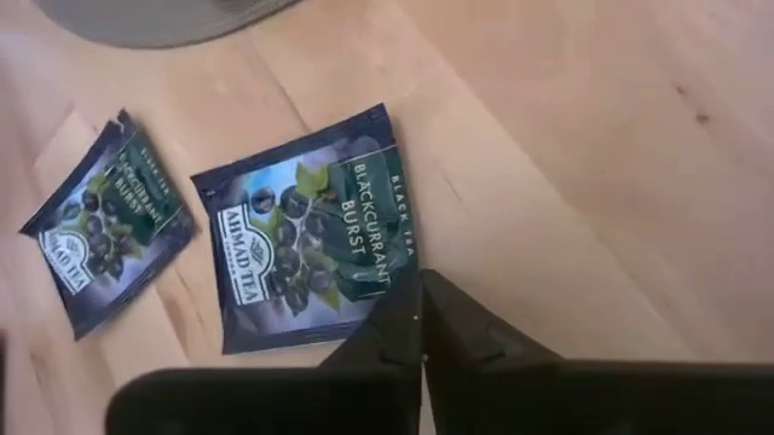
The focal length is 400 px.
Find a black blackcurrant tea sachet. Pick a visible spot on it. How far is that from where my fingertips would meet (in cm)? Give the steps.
Where the fingertips would meet: pixel (422, 286), depth ≈ 10.9 cm
Black blackcurrant tea sachet: pixel (307, 206), depth ≈ 12.5 cm
Ahead = object depth - fingertip depth = 12.5 - 10.9 = 1.6 cm
Right of the fingertips ≈ -3.5 cm
Down from the fingertips ≈ -2.3 cm
Straight-line distance = √(ahead² + right² + down²) = √(1.6² + (-3.5)² + (-2.3)²) = 4.5 cm
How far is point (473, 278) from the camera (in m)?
0.109
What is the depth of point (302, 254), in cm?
12.6
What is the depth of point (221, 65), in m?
0.150
